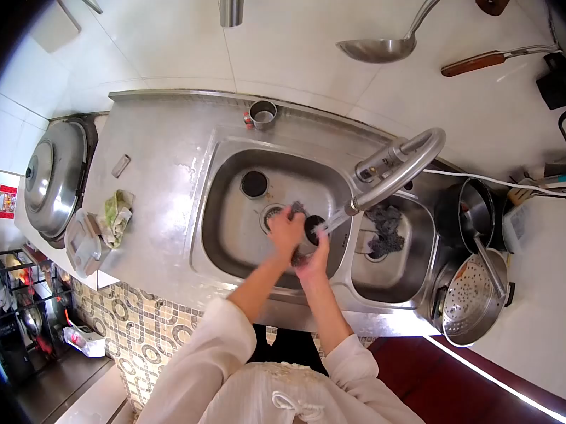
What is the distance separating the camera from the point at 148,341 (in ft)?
4.073

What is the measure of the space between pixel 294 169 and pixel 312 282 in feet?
1.324

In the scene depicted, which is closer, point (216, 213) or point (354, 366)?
point (354, 366)

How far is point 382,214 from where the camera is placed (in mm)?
689

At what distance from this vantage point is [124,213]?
20.04 inches

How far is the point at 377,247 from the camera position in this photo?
0.705 meters

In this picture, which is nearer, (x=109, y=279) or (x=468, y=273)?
(x=468, y=273)

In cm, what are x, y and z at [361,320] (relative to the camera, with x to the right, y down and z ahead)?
(22.9, 32.2, 55.7)

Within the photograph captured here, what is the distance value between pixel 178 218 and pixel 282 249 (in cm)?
30.9

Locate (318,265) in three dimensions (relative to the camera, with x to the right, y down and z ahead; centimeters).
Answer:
(7.3, 11.1, 43.9)

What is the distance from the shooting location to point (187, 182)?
0.555 meters

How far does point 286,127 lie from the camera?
1.927ft

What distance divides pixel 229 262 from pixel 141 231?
317 mm

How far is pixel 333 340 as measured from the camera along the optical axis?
13.98 inches

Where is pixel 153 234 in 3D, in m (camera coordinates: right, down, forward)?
(-0.372, 0.059, 0.543)

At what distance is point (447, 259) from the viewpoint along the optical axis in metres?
0.583

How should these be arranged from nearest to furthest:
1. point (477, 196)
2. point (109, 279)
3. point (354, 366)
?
1. point (354, 366)
2. point (477, 196)
3. point (109, 279)

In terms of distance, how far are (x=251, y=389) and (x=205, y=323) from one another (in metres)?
0.114

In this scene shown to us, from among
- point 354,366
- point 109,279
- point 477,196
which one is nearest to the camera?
point 354,366

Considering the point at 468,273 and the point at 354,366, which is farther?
the point at 468,273

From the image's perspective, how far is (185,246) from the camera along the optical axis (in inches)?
21.26

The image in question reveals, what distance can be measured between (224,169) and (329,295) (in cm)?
50.3

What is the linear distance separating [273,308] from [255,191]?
0.337 meters
